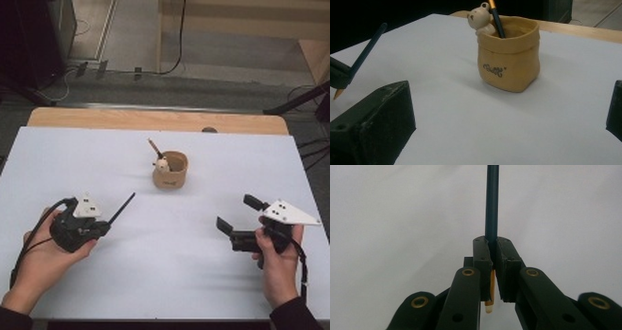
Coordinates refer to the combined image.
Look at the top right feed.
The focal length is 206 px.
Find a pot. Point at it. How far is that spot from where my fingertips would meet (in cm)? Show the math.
Where the fingertips would meet: at (512, 106), depth ≈ 11.2 cm
Pot: at (508, 59), depth ≈ 24.1 cm
Ahead = object depth - fingertip depth = 24.1 - 11.2 = 12.9 cm
Right of the fingertips ≈ 0.6 cm
Down from the fingertips ≈ -4.7 cm
Distance = sqrt(ahead^2 + right^2 + down^2) = sqrt(12.9^2 + 0.6^2 + (-4.7)^2) = 13.7 cm
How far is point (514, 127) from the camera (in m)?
0.225
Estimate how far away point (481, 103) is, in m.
0.265
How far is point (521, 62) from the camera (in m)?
0.245
